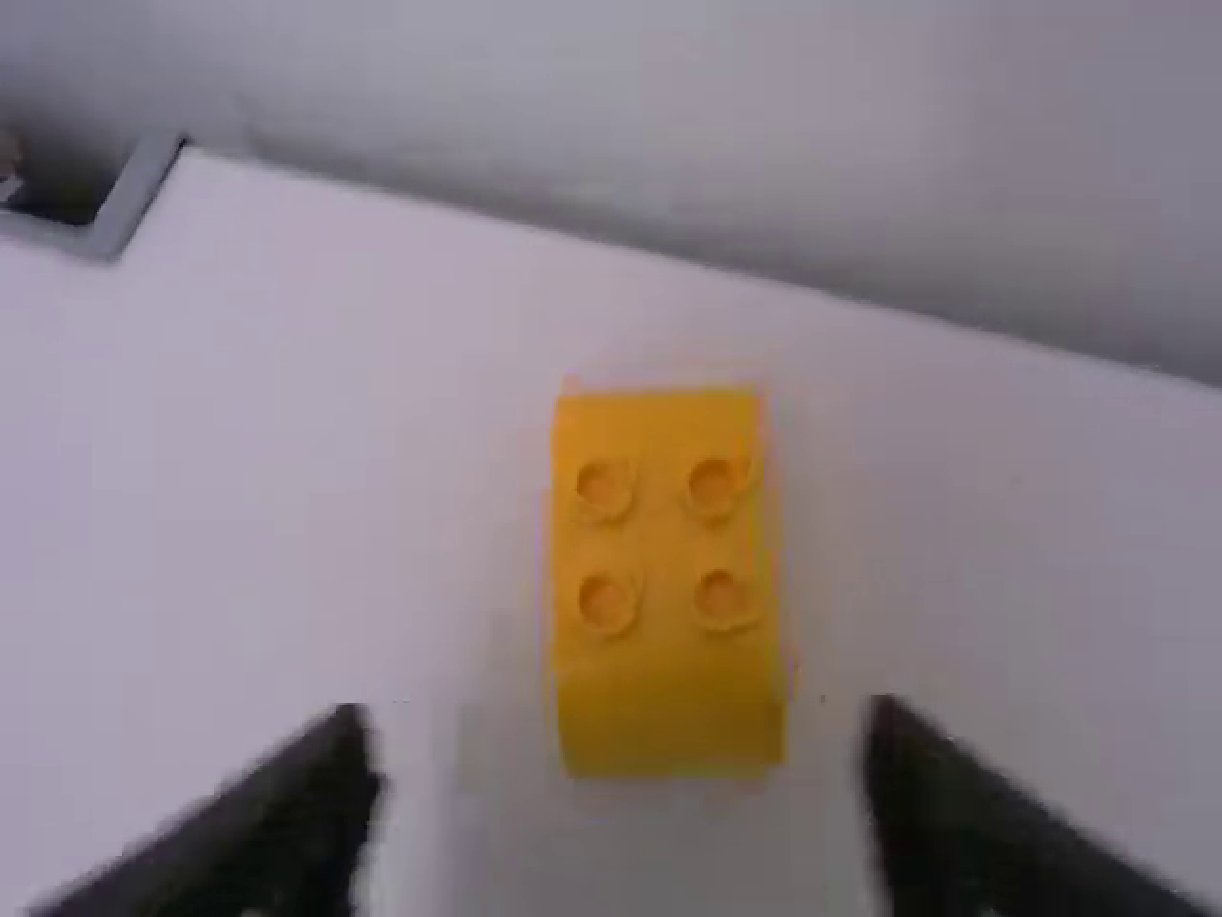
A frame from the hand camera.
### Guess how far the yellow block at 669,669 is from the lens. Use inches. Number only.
4.0

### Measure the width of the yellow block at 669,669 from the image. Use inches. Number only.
1.2

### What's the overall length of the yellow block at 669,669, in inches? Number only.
2.3

